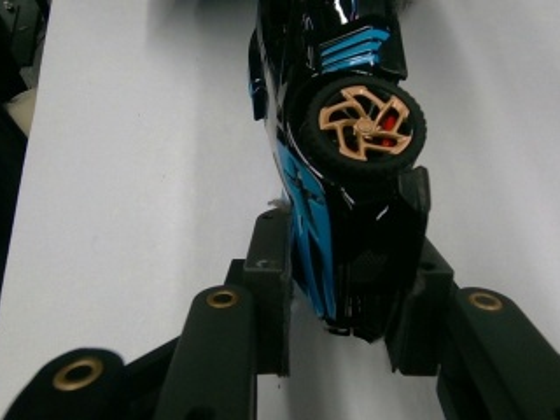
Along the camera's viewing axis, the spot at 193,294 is 122 mm out.
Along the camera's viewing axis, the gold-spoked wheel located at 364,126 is 56 mm out.
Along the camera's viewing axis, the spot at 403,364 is 75 mm out.
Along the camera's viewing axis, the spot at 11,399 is 111 mm out.
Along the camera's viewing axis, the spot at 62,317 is 120 mm out.
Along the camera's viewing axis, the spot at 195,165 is 142 mm out.
